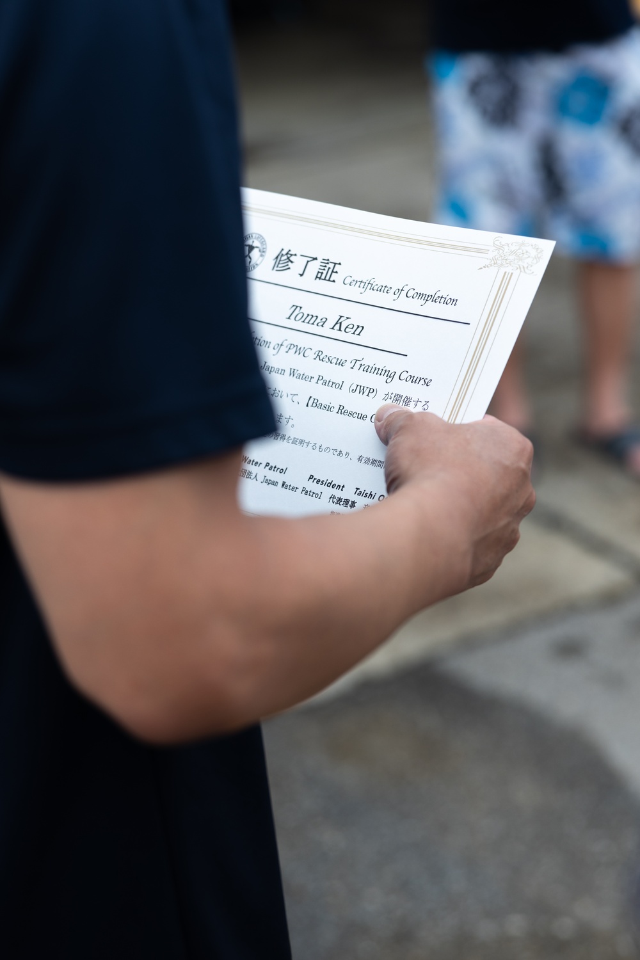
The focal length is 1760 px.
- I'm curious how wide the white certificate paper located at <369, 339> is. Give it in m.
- Roughly 0.225 m
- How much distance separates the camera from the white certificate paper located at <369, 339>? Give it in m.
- Roughly 1.139 m
